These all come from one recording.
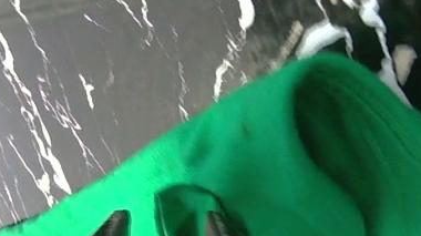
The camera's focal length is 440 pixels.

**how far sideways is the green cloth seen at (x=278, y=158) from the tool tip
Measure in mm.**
30 mm to the right

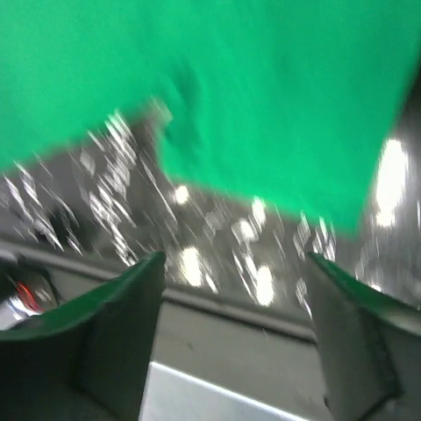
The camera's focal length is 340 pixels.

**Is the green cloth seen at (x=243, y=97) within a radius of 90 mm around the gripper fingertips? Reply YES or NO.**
NO

